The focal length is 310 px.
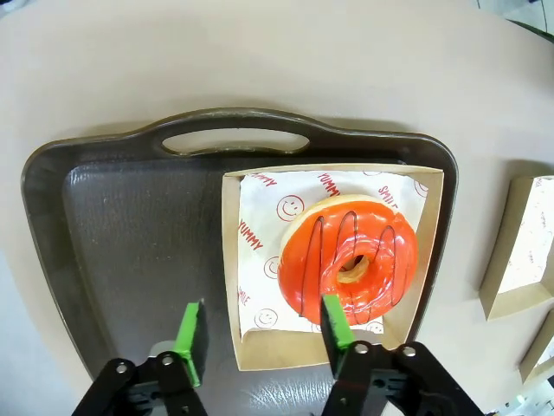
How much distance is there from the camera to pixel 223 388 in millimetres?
267

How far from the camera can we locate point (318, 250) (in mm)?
177

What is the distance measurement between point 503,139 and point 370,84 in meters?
0.132

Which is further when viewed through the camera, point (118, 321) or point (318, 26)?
point (118, 321)

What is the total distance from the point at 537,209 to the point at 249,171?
287 millimetres

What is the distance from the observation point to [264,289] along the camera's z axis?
0.707 ft

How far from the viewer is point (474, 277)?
0.257m

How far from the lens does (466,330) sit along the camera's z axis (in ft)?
0.937

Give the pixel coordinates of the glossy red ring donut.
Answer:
[351, 264]

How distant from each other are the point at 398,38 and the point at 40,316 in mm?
371

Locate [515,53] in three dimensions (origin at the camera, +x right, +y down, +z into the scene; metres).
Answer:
(0.198, -0.132, 0.180)

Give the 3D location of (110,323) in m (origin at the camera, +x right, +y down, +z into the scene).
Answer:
(-0.140, 0.094, 0.228)

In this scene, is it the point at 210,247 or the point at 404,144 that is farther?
the point at 210,247

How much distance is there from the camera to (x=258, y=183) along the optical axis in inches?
7.40

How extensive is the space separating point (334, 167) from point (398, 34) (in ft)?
0.337

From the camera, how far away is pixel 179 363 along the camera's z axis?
9.1cm

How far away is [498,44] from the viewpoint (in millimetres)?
177
